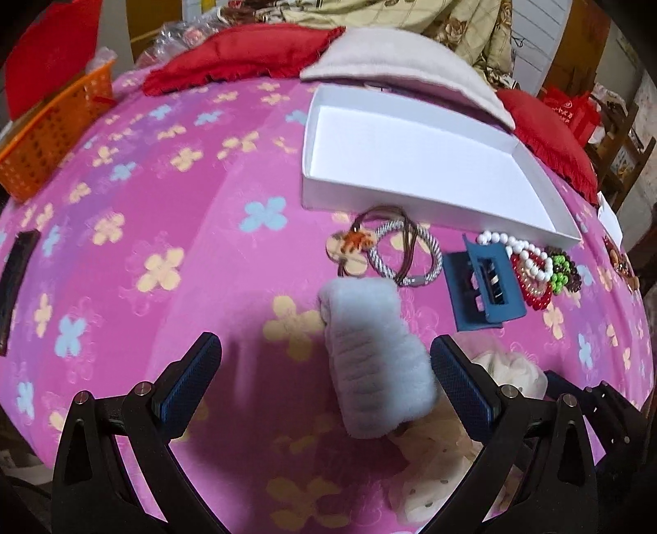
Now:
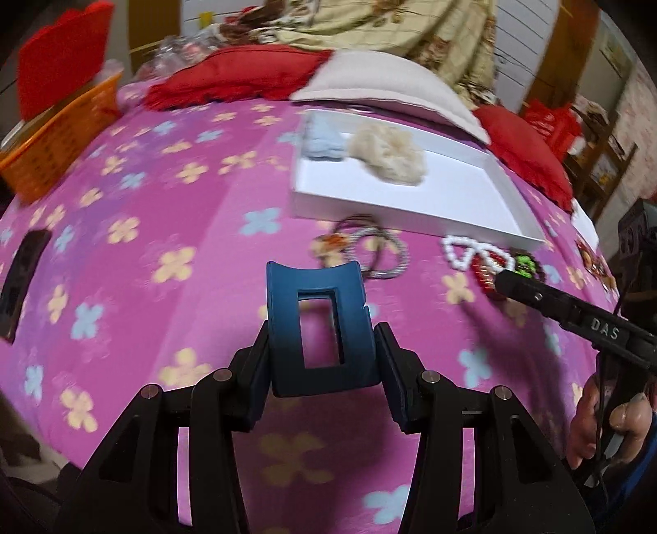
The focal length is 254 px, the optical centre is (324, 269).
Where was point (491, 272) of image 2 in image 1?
[530, 275]
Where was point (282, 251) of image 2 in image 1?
[291, 252]
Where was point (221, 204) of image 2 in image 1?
[218, 194]
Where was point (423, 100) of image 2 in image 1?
[445, 78]
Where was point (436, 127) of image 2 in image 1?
[459, 109]
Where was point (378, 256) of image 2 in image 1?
[408, 258]
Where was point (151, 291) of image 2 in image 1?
[136, 301]
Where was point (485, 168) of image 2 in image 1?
[513, 154]
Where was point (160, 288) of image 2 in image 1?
[145, 299]
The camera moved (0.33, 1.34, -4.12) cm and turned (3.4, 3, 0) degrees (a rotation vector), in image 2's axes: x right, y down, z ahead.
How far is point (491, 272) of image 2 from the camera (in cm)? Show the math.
In image 1: (530, 275)
Lens distortion: too large to triangulate
Estimated depth ≈ 22.8 cm
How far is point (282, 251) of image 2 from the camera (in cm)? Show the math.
In image 1: (291, 252)
Lens distortion: small
Without the rotation = (291, 252) rotated by (-3.4, -3, 0) degrees = (277, 267)
Parallax in y = 267 − 251 = 16 px
Pixels from centre = 267 − 269 = -2 px
Depth = (focal length × move down − pixels from centre × move ahead) ÷ parallax = (254 × 1.34 − (-2) × (-4.12)) ÷ 16 = (340.36 − 8.24) ÷ 16 = 332.12 ÷ 16 = 20.8 cm
